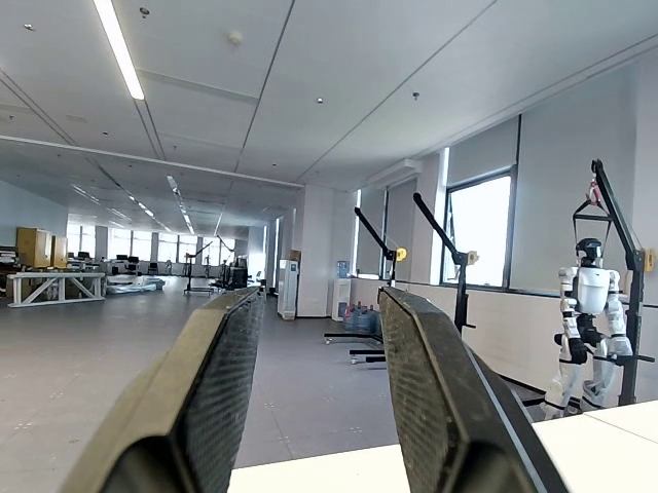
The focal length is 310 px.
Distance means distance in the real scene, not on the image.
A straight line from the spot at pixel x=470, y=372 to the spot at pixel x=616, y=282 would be two hundred thirty-eight centimetres long.
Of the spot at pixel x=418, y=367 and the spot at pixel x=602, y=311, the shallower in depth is the spot at pixel x=418, y=367.
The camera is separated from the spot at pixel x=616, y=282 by one hundred seventy-nine centimetres.
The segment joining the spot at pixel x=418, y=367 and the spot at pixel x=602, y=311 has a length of two hundred thirty-six centimetres.
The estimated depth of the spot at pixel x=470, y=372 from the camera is six centimetres.
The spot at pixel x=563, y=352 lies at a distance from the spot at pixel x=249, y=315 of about two hundred twenty-six centimetres.
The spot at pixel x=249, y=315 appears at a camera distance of eight centimetres.
